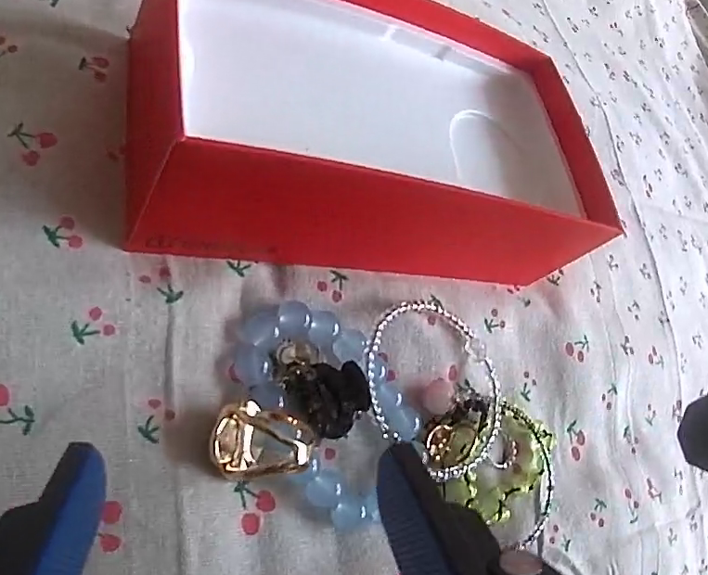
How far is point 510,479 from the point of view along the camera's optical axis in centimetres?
20.7

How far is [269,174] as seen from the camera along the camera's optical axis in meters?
0.137

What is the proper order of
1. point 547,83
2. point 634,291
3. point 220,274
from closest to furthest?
point 220,274 < point 547,83 < point 634,291

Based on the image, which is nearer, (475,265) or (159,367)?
(159,367)

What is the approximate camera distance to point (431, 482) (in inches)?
4.04

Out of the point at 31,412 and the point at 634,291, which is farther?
the point at 634,291

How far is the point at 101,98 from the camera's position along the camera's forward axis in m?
0.169

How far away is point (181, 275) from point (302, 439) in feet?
0.201

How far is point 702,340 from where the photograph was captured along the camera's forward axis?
34.2 centimetres

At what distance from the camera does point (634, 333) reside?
287mm

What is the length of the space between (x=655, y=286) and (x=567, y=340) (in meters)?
0.117

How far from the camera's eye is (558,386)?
0.240 meters

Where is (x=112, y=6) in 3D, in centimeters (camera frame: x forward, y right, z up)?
(18.3, -8.6, 10.8)

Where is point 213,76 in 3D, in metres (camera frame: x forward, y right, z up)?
(0.154, -0.038, 0.062)

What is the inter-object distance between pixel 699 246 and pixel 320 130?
35.7 cm

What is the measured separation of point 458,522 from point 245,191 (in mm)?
94

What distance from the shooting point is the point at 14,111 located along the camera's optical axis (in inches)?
5.84

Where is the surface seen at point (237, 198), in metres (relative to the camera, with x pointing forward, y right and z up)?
(0.144, -0.030, 0.023)

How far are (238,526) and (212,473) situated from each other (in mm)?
17

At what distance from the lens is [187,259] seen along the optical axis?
6.64 inches

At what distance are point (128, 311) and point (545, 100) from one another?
0.660 ft

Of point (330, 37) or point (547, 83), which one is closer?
point (330, 37)

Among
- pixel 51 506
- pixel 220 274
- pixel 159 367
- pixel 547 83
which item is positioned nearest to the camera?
pixel 51 506
